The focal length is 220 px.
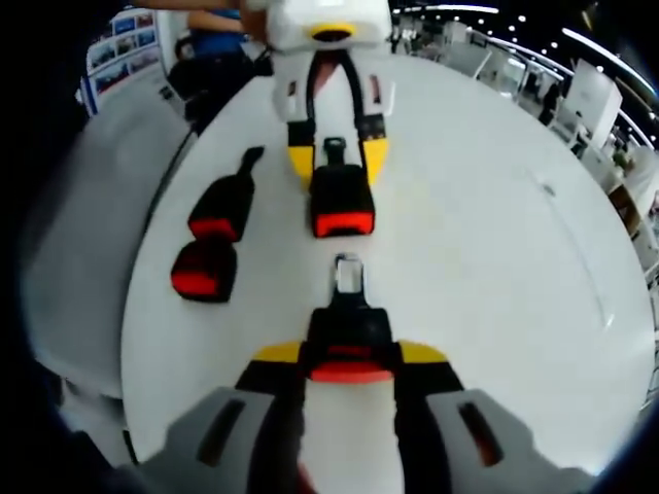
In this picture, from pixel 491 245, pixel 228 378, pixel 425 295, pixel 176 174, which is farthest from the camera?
pixel 176 174

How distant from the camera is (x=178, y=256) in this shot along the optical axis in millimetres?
137

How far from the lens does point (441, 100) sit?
405mm

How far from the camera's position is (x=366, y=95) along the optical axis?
0.13 metres

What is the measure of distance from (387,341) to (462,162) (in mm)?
270

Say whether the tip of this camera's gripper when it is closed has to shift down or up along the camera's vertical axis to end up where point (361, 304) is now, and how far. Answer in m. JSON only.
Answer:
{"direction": "up", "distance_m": 0.026}

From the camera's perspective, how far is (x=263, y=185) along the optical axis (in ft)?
0.72

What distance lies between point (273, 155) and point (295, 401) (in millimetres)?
266

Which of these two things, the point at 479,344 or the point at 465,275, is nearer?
the point at 479,344

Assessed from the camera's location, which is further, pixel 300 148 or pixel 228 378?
pixel 300 148

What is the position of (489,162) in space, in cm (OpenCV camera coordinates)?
(23.9, -13.9, 26.3)

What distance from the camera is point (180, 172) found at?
9.89 inches

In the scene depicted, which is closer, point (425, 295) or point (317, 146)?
point (425, 295)

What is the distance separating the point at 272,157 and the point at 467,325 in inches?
10.92

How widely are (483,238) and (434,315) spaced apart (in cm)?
10.3

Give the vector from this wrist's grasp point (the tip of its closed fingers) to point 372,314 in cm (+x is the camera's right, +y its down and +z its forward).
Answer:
(1.6, -2.4, -0.3)

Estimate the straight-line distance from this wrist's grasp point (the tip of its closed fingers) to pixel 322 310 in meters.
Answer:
0.03

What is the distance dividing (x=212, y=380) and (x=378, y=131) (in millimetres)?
227

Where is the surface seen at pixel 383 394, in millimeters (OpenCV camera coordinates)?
(29, 94, 117)

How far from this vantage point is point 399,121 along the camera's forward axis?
0.31 metres

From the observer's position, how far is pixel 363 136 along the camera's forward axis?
153mm

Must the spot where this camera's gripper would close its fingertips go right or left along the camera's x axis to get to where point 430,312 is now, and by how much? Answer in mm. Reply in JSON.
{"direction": "right", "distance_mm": 65}

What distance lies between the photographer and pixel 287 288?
0.520ft

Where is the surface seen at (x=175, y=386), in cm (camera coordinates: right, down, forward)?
(-12.8, 10.7, 10.9)

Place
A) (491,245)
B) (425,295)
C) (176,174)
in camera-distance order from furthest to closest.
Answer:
(176,174) > (491,245) > (425,295)

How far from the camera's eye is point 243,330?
0.14 m

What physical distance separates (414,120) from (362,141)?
24.3 cm
